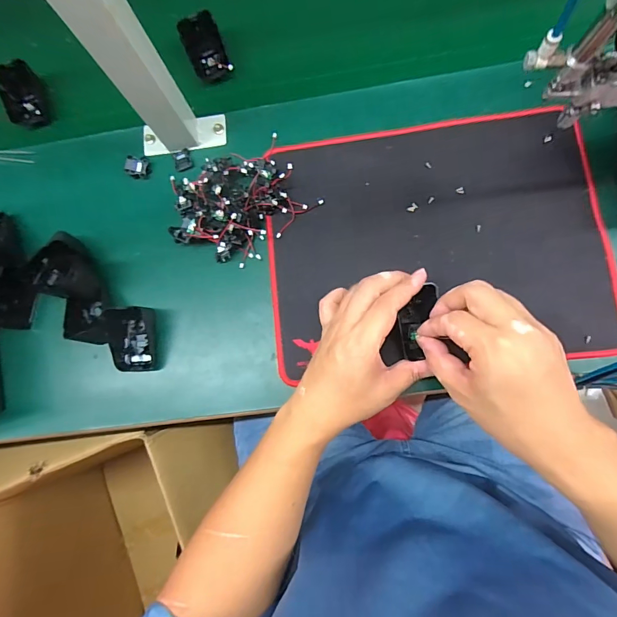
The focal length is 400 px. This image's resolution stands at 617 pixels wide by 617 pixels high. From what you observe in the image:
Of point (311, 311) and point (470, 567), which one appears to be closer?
point (470, 567)

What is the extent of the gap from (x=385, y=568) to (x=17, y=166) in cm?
56.9

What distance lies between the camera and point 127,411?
0.436 m

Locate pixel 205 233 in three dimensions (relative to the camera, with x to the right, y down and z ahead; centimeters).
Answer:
(-11.0, -7.9, 42.3)

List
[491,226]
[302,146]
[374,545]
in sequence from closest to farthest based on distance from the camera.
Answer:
[374,545] < [491,226] < [302,146]

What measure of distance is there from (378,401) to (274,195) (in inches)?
9.41

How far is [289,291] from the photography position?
1.413ft

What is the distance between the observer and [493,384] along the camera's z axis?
28.4 centimetres

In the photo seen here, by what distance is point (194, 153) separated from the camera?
1.514 ft

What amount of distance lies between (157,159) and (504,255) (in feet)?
1.307

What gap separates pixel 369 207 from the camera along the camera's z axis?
17.10 inches

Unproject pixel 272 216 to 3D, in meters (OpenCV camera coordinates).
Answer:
(-0.040, -0.102, 0.441)

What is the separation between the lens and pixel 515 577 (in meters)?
0.286

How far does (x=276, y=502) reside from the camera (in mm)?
347

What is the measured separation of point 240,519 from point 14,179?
45.9 cm

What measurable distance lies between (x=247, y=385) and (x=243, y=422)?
0.221m

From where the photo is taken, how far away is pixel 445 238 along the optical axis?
1.383 feet

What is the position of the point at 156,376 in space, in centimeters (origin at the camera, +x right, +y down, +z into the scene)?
(-16.6, 7.4, 43.3)

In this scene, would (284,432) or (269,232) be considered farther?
(269,232)

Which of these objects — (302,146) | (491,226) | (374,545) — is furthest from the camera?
(302,146)

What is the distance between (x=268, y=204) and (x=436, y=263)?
0.626 ft

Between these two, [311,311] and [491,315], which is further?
[311,311]

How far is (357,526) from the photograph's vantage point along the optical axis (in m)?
0.378
